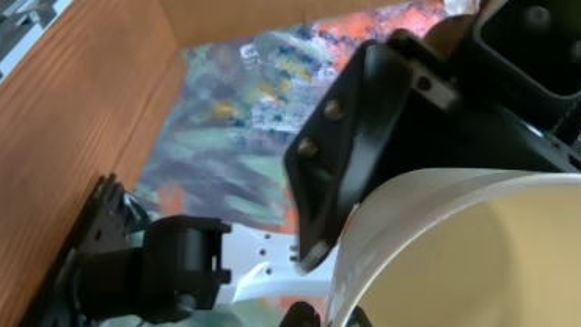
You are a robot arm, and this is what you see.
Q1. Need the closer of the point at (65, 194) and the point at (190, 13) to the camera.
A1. the point at (65, 194)

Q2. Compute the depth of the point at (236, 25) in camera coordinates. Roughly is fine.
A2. 899 millimetres

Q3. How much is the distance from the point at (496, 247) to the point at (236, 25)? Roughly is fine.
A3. 817 millimetres

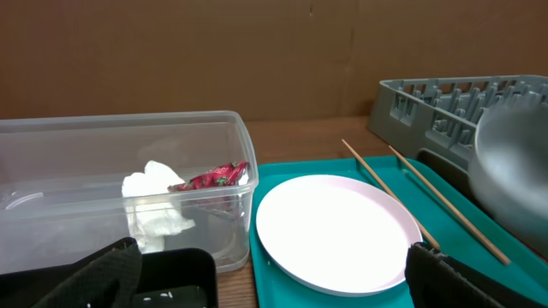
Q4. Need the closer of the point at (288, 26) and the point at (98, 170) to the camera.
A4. the point at (98, 170)

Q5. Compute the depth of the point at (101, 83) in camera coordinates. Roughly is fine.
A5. 533 millimetres

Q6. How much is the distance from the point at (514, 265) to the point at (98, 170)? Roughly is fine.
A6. 526 millimetres

